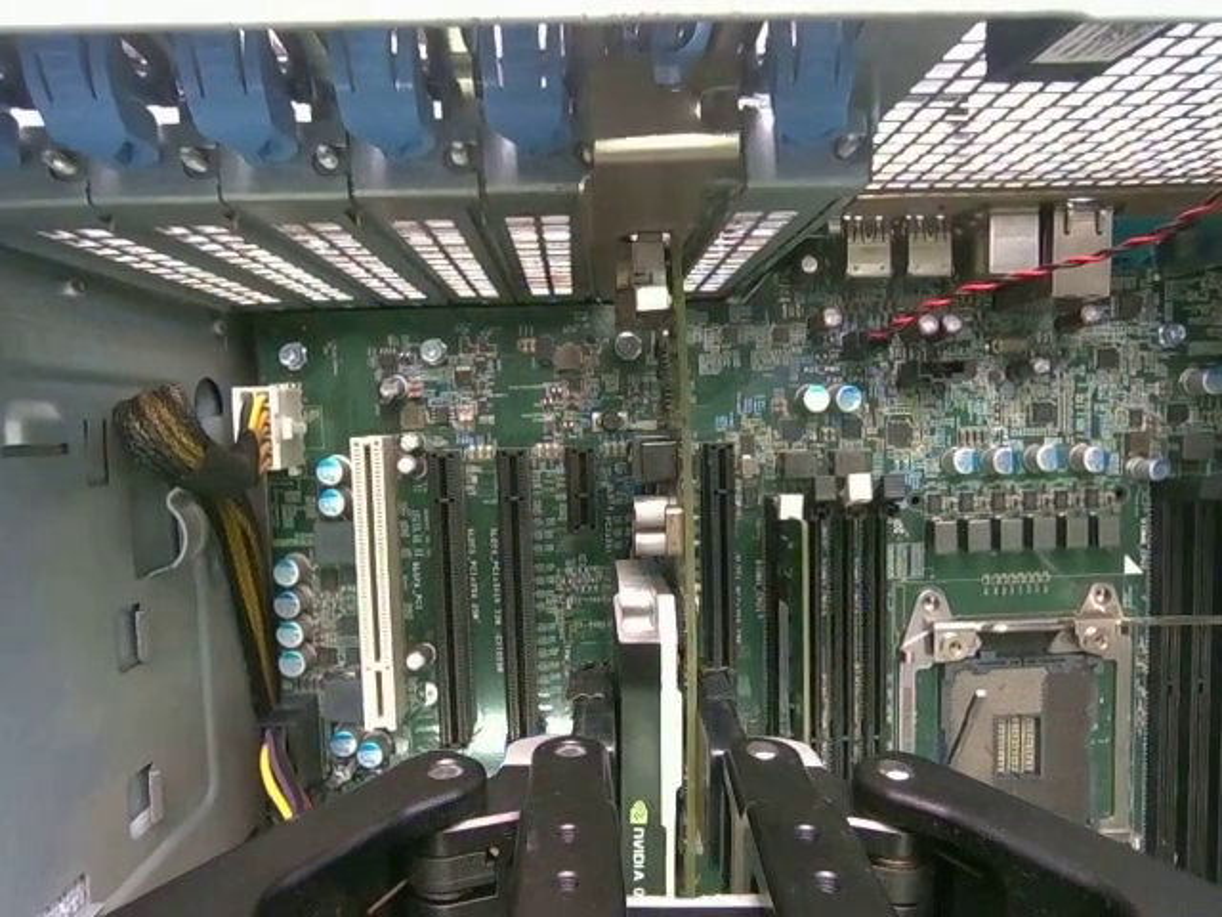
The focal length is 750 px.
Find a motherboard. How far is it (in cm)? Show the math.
Position in the image: (923, 535)
Opposite edges: (270, 484), (1165, 545)
Apparent size = √((1165 - 270)² + (545 - 484)²) = 897 px
Actual size ≈ 27.9 cm
Depth = focal length · actual size / apparent size = 750 · 27.9 / 897 = 23.3 cm
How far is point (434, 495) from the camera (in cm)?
22.3
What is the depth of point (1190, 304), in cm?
23.3
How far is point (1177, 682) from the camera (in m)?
0.238
